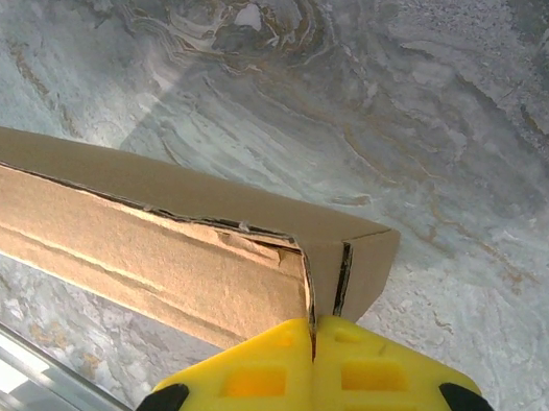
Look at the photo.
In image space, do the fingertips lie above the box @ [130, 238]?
No

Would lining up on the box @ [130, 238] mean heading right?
No

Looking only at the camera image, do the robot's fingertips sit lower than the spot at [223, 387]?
No

